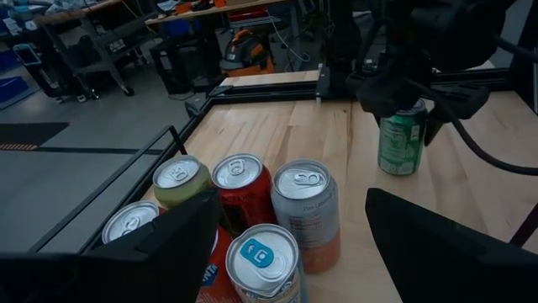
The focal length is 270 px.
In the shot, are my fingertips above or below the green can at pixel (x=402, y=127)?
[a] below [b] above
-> a
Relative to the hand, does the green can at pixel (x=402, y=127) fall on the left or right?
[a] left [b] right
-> b
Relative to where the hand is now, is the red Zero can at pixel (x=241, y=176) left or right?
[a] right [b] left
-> b
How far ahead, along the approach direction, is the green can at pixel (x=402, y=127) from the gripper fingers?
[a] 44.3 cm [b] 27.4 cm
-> b
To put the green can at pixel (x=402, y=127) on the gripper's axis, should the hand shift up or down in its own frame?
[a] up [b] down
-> b
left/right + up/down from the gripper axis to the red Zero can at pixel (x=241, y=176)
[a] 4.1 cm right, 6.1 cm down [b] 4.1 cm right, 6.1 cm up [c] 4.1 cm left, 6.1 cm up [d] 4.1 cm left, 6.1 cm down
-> d
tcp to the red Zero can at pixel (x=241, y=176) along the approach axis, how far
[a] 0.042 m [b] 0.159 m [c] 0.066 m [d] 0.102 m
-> b
